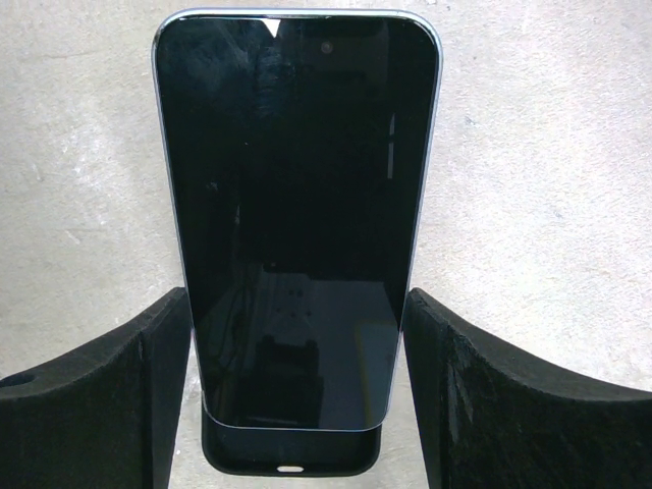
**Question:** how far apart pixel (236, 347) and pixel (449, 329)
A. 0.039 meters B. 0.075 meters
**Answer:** B. 0.075 meters

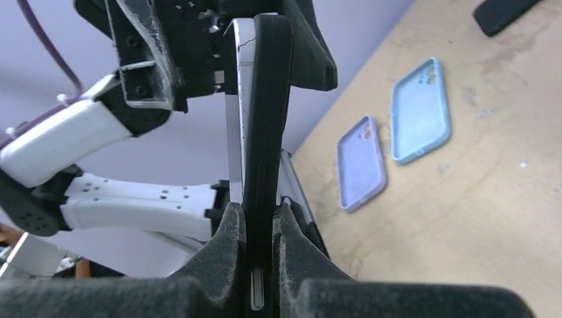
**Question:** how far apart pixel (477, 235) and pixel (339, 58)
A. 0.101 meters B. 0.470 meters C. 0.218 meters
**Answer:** B. 0.470 meters

